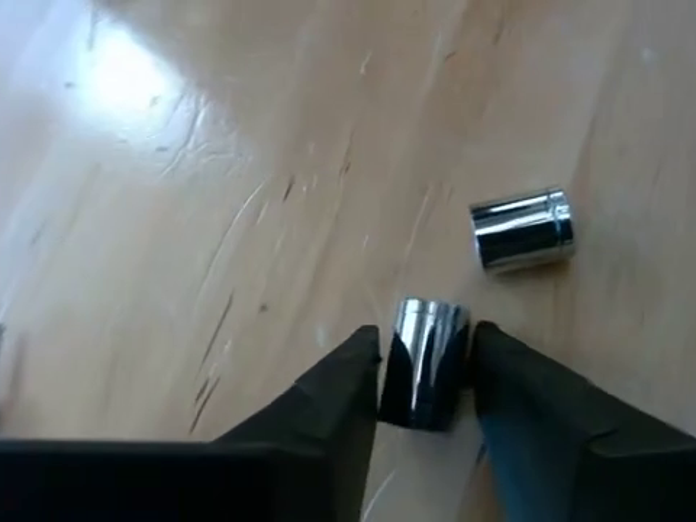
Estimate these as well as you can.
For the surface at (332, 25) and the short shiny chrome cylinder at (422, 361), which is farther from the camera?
surface at (332, 25)

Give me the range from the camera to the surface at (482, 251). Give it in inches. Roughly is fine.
3

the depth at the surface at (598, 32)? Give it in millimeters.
98

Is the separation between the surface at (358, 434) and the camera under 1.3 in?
Nope.

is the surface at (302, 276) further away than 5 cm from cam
Yep.

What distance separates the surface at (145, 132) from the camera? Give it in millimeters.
141

